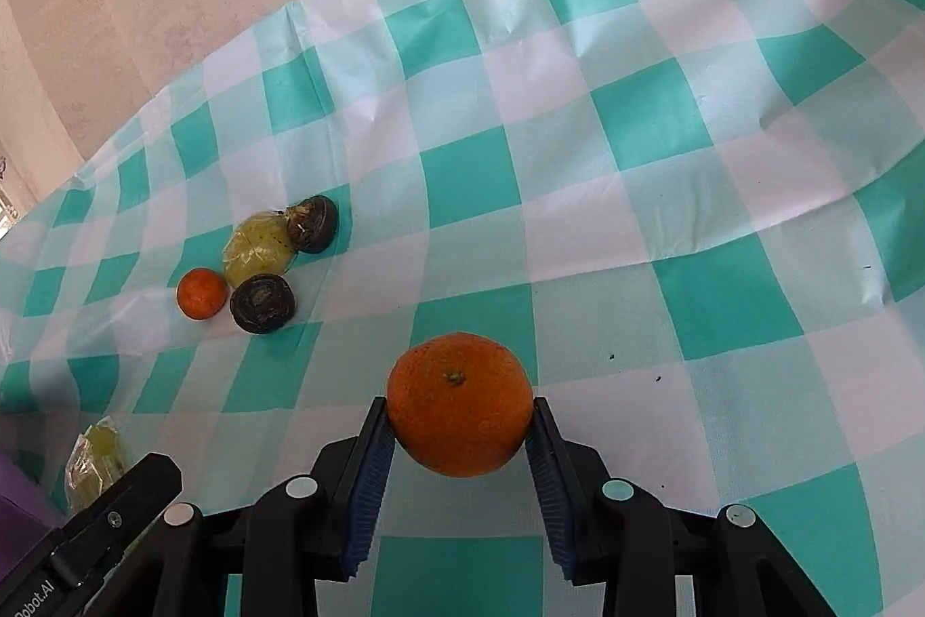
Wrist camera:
Question: After rotating the frame by 180°, which direction from the orange near x=458, y=394, left or right, would you look to find the plastic-wrapped green fruit near x=259, y=247?
Answer: Right

Question: Scanning this photo from top to bottom, which do you reach first, the orange near x=458, y=394 or the plastic-wrapped green fruit near x=259, y=247?
Answer: The plastic-wrapped green fruit

Question: A horizontal scan of the image sees the plastic-wrapped green fruit near x=259, y=247 before the orange near x=458, y=394. At which edge, left or right, does the scan finish?
Answer: Right

Question: If the two objects were actually the same size, which would look smaller in the image, the orange near x=458, y=394 or the plastic-wrapped green fruit near x=259, y=247?
Answer: The plastic-wrapped green fruit

Question: Would shoving the dark brown fruit near x=262, y=302 leftward bring it closer to the middle of the picture?
Answer: No

Question: To bring the camera into contact with one of the plastic-wrapped green fruit near x=259, y=247 or the orange near x=458, y=394, which needs less travel?
Answer: The orange

